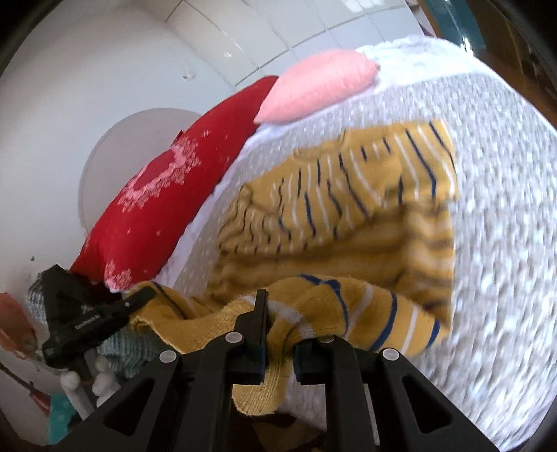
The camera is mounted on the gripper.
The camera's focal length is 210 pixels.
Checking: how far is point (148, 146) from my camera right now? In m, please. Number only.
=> 1.32
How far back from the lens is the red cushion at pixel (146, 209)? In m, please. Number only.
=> 0.57
